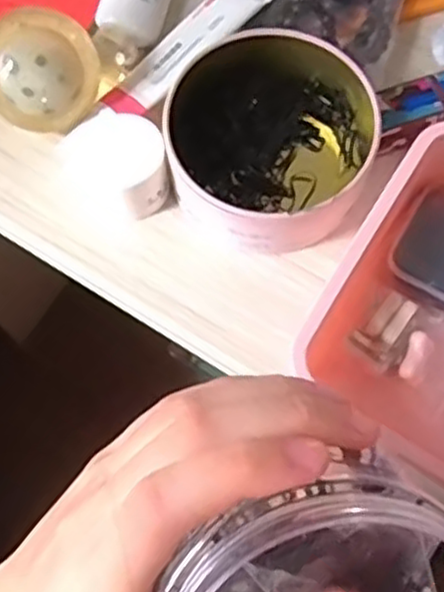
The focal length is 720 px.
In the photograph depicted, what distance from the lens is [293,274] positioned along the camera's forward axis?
0.337 m

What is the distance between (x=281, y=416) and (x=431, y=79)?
237 millimetres

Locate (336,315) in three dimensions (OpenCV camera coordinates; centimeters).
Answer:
(5.2, 1.0, 32.5)

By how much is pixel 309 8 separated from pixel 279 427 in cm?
26.8

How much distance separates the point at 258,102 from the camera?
14.16 inches

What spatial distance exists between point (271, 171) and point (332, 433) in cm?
20.5

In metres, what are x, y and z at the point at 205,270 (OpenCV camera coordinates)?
(-0.008, -0.012, 0.343)

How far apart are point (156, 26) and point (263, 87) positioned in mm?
68

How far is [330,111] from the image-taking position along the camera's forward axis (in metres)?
0.370

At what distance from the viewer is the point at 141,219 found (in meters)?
0.351

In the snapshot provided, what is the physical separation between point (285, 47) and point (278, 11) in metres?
0.027

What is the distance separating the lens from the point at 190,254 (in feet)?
1.137

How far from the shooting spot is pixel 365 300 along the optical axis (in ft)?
1.080

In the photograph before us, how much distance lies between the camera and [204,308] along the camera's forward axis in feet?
1.109

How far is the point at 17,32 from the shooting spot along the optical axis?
12.97 inches

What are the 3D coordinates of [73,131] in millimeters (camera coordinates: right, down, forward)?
(-71, -78, 351)

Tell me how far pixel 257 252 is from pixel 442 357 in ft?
0.317

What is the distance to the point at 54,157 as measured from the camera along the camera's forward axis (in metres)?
0.354
